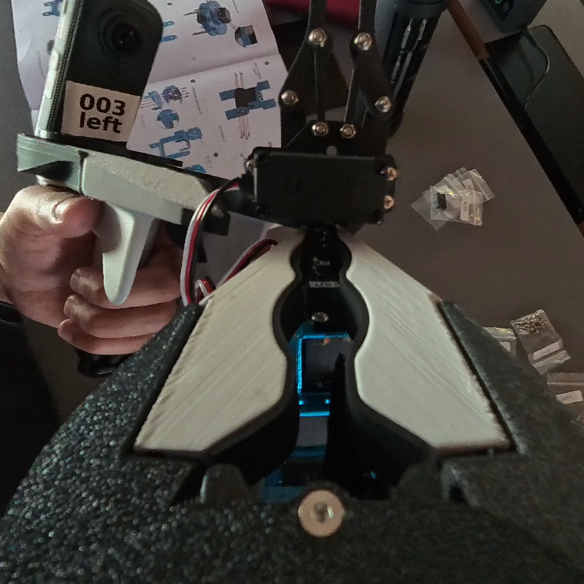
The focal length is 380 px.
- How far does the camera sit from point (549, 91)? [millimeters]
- It's about 433 mm away.
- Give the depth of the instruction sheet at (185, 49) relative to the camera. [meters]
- The depth is 0.444 m.
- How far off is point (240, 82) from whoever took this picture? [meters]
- Around 0.438 m.
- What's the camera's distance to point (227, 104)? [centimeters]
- 43.5 cm.
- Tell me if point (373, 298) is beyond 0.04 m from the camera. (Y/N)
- Y
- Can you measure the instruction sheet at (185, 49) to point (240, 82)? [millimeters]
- Just about 76 mm.
